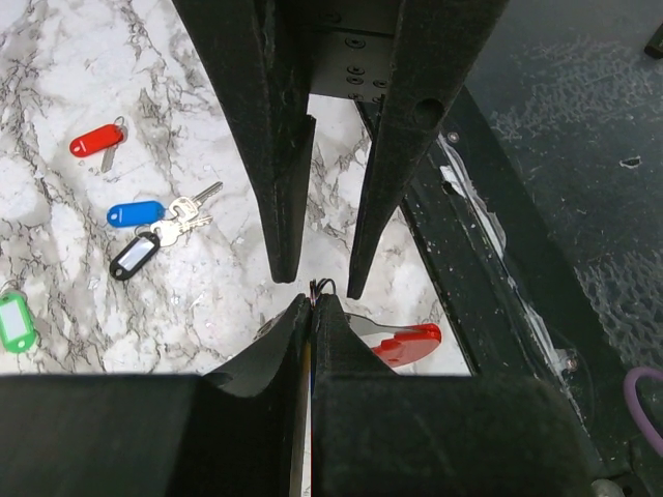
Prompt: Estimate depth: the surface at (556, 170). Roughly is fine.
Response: 42 cm

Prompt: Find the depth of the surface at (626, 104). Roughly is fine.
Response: 47 cm

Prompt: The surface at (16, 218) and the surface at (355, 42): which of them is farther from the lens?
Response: the surface at (16, 218)

